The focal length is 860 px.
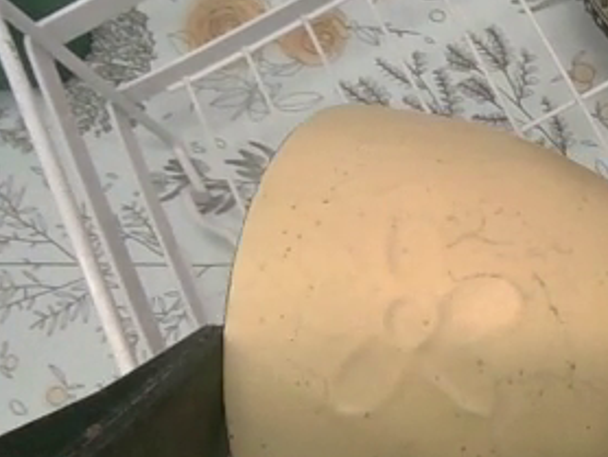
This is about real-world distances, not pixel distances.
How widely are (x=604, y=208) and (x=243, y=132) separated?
0.830 feet

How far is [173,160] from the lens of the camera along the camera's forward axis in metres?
0.391

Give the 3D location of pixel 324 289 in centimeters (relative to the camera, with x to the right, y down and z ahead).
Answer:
(0.4, 1.0, 13.8)

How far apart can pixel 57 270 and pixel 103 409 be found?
0.296m

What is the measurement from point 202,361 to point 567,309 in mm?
57

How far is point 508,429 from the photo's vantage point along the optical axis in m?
0.132

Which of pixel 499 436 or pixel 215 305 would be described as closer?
pixel 499 436

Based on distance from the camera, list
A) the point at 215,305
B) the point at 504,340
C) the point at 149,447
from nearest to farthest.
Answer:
the point at 149,447 < the point at 504,340 < the point at 215,305

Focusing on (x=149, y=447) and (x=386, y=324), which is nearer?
(x=149, y=447)

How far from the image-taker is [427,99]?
14.46 inches

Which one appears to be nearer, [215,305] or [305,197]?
[305,197]

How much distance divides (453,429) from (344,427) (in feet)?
0.056

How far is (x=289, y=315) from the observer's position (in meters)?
0.138

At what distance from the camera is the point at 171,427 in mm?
119

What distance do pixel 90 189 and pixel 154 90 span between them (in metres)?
0.082

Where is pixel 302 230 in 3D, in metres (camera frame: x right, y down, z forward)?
(0.000, 0.000, 0.145)

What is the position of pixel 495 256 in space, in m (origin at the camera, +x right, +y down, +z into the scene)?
(0.031, 0.005, 0.137)

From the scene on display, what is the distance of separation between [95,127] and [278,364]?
11.42 inches

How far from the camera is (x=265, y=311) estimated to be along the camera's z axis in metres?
0.139

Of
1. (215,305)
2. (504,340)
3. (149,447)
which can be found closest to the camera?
(149,447)

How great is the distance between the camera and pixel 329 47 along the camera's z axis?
1.262ft

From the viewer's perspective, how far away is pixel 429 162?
0.153 m

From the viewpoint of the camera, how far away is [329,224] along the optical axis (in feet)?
0.473
